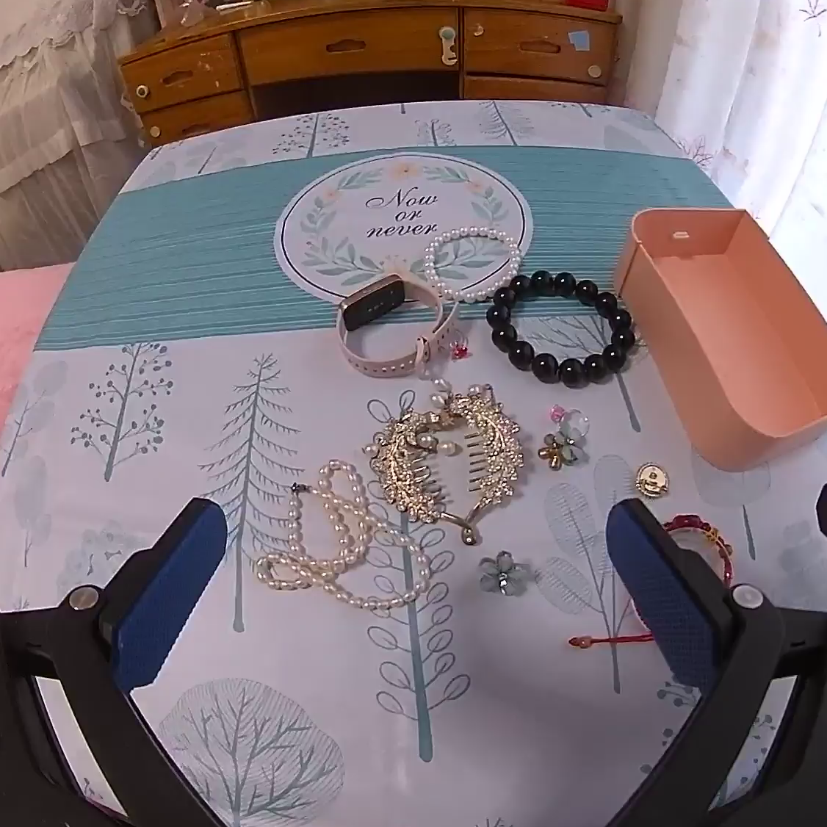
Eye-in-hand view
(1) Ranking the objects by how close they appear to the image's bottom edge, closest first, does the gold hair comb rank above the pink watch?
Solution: yes
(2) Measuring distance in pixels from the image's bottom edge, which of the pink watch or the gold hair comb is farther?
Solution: the pink watch
